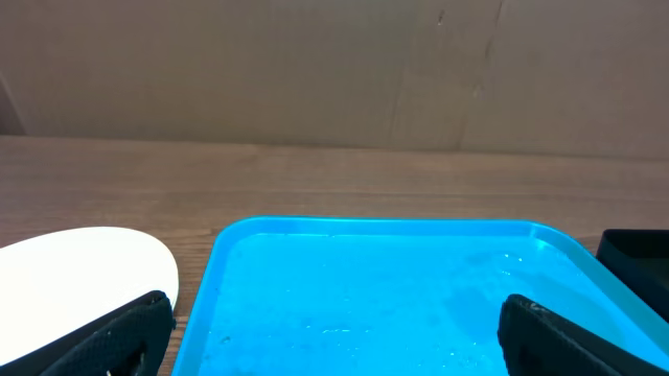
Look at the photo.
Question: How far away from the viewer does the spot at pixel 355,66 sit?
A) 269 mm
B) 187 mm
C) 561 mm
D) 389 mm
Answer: C) 561 mm

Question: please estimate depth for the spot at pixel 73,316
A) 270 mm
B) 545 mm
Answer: A) 270 mm

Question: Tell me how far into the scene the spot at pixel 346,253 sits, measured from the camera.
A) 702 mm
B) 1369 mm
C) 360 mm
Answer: C) 360 mm

